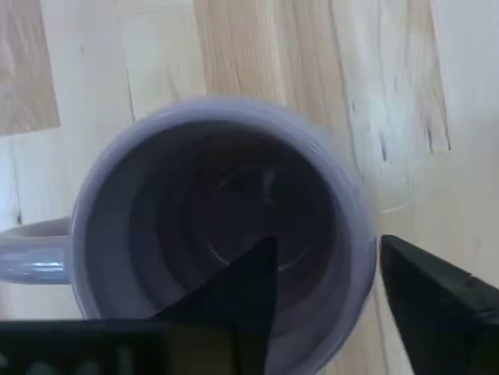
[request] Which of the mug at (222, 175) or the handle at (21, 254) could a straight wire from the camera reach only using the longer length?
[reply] the mug
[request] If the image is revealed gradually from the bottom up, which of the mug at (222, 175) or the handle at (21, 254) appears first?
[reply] the handle
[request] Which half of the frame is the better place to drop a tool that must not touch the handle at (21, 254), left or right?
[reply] right
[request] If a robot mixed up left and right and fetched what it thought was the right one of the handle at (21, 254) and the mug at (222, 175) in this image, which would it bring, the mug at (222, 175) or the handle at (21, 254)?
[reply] the handle
